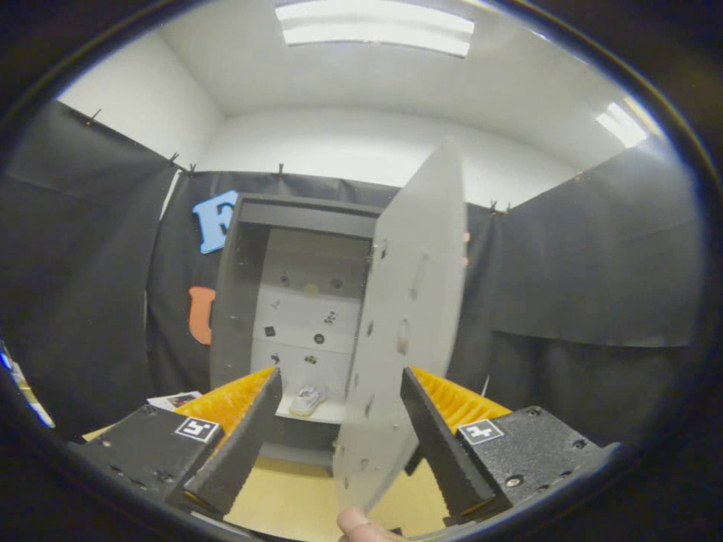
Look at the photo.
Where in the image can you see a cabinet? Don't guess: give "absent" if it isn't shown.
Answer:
x=239, y=293
